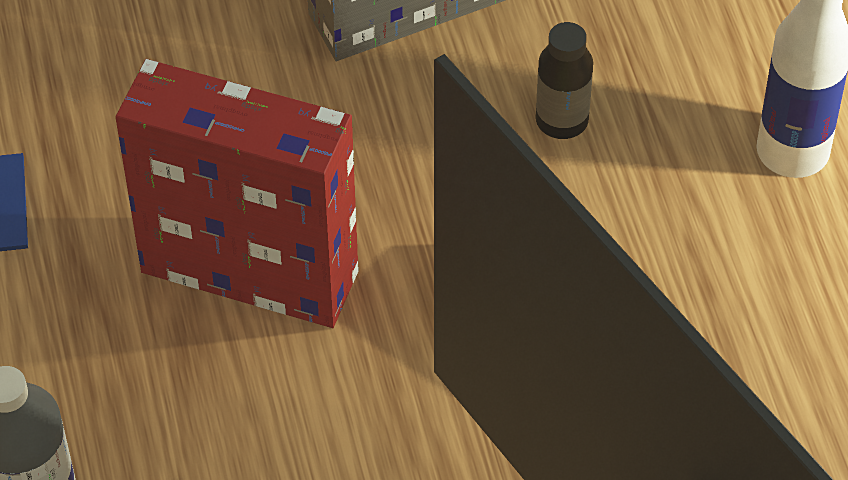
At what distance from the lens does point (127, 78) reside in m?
2.14

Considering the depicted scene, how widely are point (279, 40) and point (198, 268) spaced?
0.26 metres

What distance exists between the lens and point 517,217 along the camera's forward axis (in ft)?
5.26

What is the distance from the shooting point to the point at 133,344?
1993 millimetres

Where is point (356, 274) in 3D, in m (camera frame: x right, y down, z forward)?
(-0.053, 0.027, 2.027)

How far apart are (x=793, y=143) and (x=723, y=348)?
18.2 centimetres

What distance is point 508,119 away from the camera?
211.7 cm

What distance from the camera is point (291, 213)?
6.197 ft

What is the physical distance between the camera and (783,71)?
1987 mm

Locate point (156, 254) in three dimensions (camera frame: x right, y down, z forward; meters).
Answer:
(-0.208, 0.011, 2.000)

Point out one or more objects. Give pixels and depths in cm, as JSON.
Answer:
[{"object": "bottle", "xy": [564, 82], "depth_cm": 204.5}]

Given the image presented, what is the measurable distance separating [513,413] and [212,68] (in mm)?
507

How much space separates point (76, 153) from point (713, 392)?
0.78m

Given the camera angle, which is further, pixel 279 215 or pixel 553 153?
pixel 553 153

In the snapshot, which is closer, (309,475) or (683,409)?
(683,409)

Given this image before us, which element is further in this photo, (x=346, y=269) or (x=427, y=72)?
(x=427, y=72)

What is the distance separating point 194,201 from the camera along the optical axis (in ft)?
6.30

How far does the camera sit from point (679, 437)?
1.56 meters
